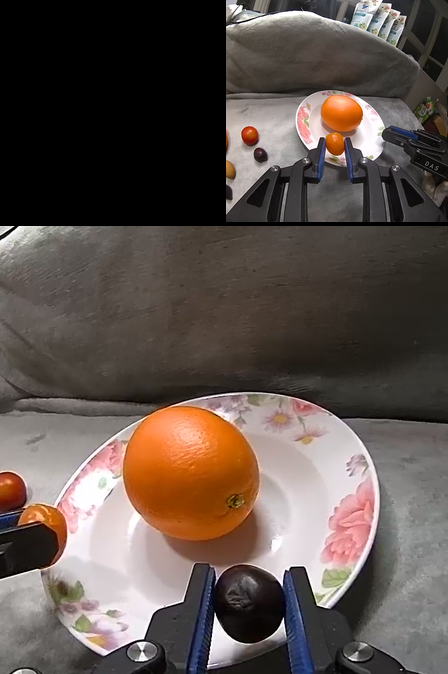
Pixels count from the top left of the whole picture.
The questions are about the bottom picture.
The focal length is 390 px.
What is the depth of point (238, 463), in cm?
17.2
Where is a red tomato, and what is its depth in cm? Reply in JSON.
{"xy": [6, 488], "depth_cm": 25.6}
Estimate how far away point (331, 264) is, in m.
0.189
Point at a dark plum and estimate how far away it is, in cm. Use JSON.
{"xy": [246, 601], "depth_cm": 11.0}
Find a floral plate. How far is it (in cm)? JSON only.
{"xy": [338, 534], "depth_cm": 16.9}
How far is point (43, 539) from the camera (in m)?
0.141
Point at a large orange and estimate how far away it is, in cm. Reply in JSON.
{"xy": [189, 480], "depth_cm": 16.5}
